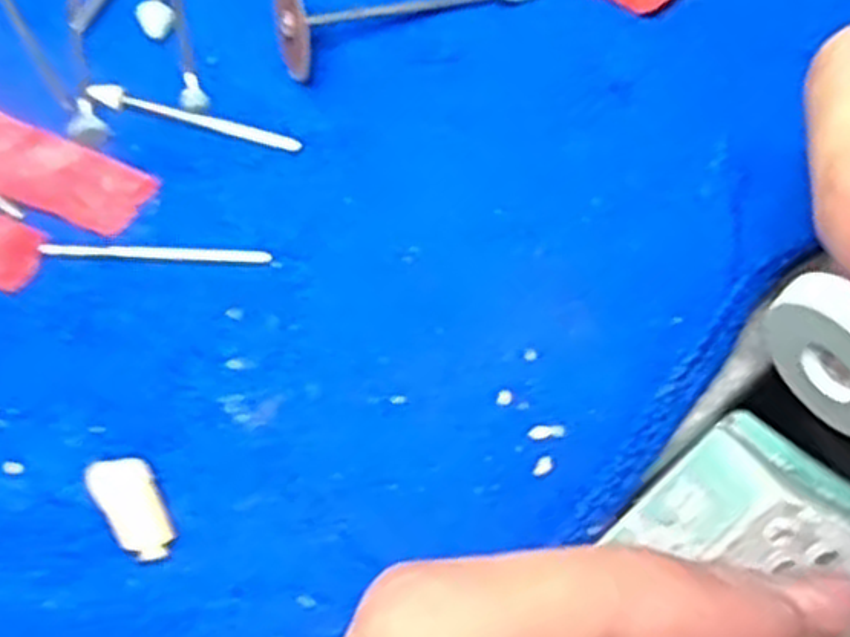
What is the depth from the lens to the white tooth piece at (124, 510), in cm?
20.3
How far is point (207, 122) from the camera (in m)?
0.220
